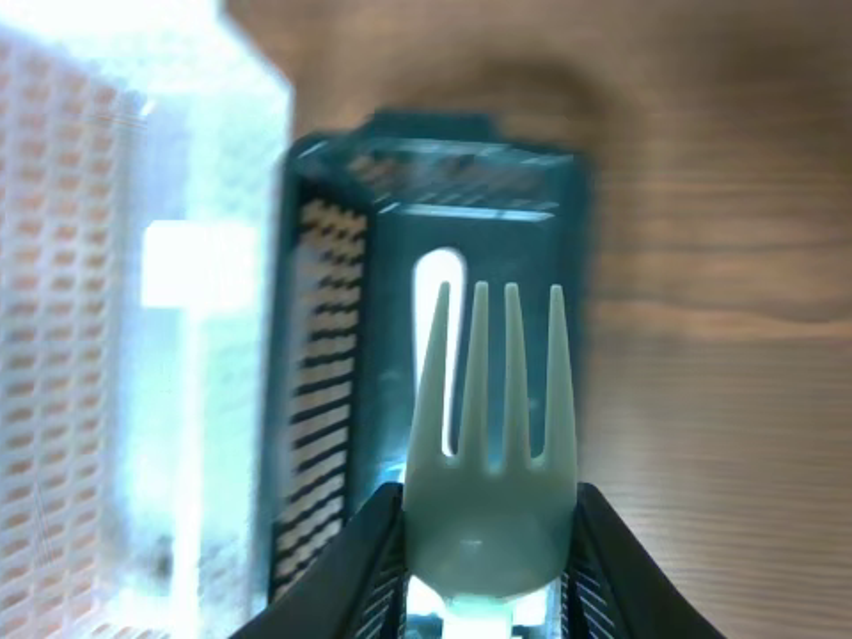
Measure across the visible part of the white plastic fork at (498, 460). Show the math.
Physical size ≈ 2.5 cm
Endpoints: (408, 457), (575, 464)
Size in the image = sqrt((575 - 408)^2 + (464 - 457)^2) = 167 px
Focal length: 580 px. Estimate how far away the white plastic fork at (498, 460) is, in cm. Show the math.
Depth = focal length * physical size / size in the image = 580 * 2.5 / 167 = 8.7 cm
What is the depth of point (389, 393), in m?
0.31
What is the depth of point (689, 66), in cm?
29.3
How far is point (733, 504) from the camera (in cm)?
29.3
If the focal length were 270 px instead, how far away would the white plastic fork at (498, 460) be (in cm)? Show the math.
Depth = focal length * physical size / size in the image = 270 * 2.5 / 167 = 4.0 cm
